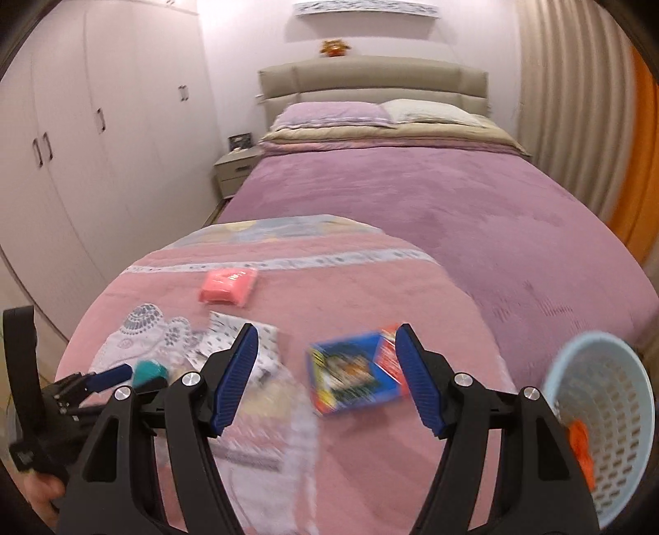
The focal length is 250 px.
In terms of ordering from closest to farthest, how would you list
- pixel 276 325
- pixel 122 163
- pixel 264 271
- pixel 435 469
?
pixel 435 469 → pixel 276 325 → pixel 264 271 → pixel 122 163

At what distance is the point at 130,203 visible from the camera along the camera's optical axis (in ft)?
3.289

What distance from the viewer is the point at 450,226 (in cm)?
66.2

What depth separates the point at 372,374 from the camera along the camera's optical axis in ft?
0.571

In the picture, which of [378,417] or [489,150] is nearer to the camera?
[378,417]

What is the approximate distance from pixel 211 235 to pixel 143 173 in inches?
47.76

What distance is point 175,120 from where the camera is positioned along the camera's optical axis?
1290mm

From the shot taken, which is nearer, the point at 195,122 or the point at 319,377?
the point at 319,377

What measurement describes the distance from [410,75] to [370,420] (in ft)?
7.090

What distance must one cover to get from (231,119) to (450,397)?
2.467m

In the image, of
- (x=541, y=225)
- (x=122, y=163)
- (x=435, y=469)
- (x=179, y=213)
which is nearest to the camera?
(x=435, y=469)

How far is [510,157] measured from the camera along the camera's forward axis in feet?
3.938

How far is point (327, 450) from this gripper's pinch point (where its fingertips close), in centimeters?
10.0

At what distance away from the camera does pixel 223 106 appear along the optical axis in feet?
5.909

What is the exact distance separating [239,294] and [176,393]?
19.7 centimetres

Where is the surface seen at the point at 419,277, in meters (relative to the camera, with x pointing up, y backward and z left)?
(-0.011, -0.261, -0.097)

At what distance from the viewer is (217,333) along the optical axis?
236 millimetres

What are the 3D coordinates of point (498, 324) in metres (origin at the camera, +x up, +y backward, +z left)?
(-0.110, -0.409, -0.332)

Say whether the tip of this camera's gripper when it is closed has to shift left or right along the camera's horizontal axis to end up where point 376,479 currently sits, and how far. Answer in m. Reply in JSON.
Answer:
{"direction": "right", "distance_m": 0.032}

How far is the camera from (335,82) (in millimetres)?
1553

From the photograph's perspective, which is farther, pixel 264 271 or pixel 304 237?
pixel 304 237

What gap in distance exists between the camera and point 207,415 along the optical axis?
61 millimetres

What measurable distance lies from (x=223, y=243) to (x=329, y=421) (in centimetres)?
28.8

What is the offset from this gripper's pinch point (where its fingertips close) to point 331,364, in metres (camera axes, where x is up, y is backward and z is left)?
(-0.037, -0.055, -0.001)

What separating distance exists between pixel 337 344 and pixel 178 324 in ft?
0.608

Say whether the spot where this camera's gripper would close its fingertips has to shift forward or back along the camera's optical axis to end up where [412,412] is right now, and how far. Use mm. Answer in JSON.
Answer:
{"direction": "forward", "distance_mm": 35}

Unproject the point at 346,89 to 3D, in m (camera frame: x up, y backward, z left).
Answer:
(1.345, -1.578, -0.131)
